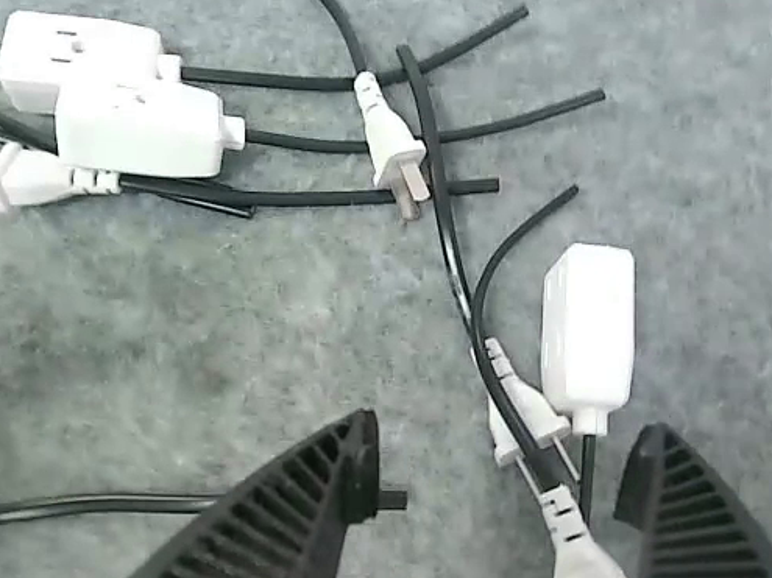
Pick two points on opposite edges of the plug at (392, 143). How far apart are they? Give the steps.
Real size ~ 1.8 cm
Opposite edges: (368, 149), (419, 138)
Apparent size = sqrt((419 - 368)**2 + (149 - 138)**2) = 52 px
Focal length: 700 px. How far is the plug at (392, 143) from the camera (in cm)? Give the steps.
Depth = focal length * real size / apparent size = 700 * 1.8 / 52 = 24.2 cm
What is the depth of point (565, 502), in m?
0.192
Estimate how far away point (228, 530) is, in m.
0.096
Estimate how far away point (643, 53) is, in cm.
27.5
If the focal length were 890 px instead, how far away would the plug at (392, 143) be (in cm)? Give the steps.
Depth = focal length * real size / apparent size = 890 * 1.8 / 52 = 30.8 cm
